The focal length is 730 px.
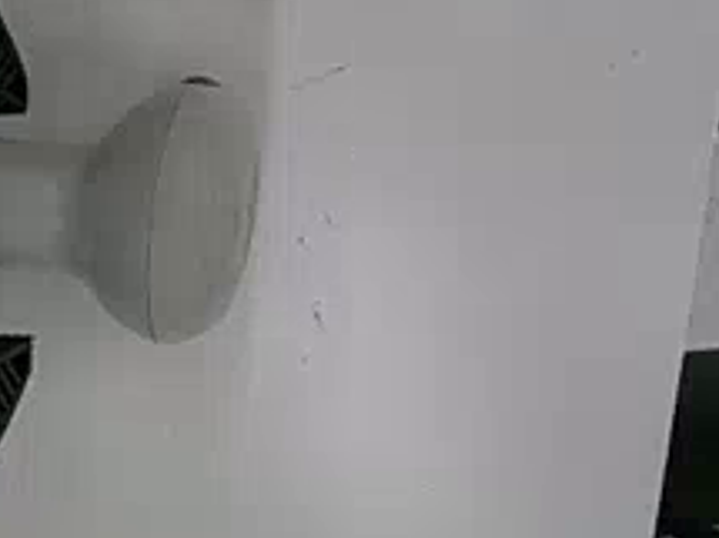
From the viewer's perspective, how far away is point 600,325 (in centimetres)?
35.2

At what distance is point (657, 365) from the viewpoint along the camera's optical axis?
381 millimetres

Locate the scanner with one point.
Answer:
(175, 208)

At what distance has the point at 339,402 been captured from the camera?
0.284 m

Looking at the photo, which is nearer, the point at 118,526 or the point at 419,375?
the point at 118,526

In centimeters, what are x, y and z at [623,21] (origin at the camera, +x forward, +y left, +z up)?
(31.8, -11.1, 10.6)

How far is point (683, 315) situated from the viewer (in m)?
0.383

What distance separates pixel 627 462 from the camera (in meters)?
0.386

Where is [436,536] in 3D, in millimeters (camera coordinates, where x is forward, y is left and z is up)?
(327, -32, -115)

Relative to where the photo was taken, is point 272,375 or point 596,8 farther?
point 596,8

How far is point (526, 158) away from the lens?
12.04 inches

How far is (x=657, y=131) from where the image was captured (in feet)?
1.128

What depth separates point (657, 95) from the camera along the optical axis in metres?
0.339

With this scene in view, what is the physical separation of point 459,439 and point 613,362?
9.2 centimetres

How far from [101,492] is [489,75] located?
0.686ft

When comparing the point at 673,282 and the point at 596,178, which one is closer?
the point at 596,178

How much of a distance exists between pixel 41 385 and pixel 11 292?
0.106ft

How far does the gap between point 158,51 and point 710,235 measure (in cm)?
165.6
